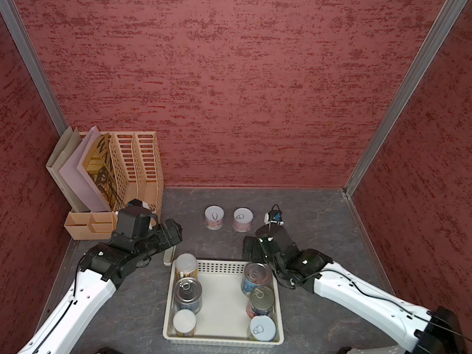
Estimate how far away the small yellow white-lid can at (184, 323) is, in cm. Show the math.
Edge pixels: (184, 309), (184, 337)
Physical size: about 7.9 cm
Apparent size = 337 - 309 = 28 px
Focal length: about 270 px
Depth = focal length * physical size / apparent size = 270 * 7.9 / 28 = 76.2 cm
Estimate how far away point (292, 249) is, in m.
0.61
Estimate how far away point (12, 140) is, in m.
0.78
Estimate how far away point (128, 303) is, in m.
0.90
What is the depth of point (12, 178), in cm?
76.5
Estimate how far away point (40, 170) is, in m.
0.90
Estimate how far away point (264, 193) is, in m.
1.23
